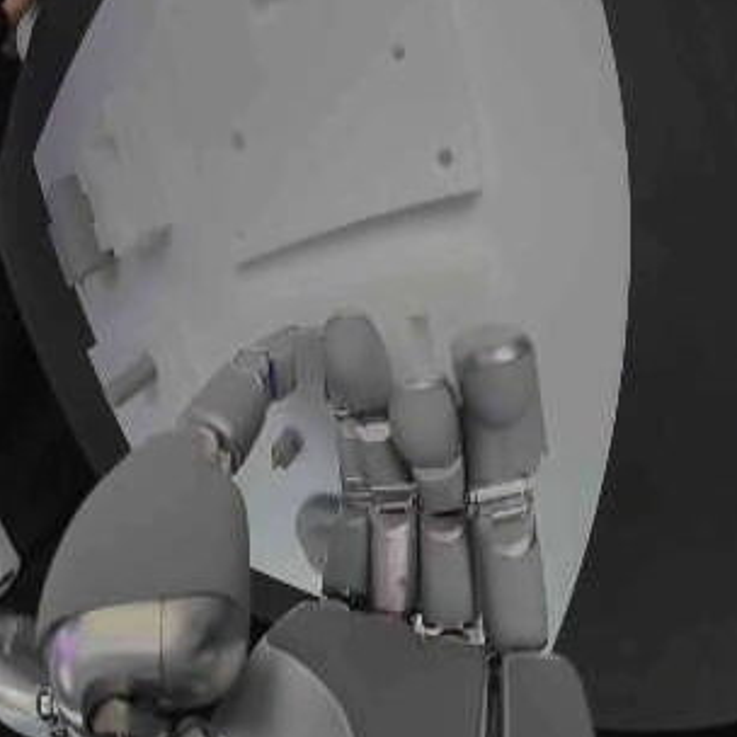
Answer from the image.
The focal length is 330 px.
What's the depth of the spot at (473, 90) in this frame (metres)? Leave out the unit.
0.10
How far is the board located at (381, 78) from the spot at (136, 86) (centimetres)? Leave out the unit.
13
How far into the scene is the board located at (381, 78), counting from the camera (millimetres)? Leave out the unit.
100
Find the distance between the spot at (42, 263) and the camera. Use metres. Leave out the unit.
0.22
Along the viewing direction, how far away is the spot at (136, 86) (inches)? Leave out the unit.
5
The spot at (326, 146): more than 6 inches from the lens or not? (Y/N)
N
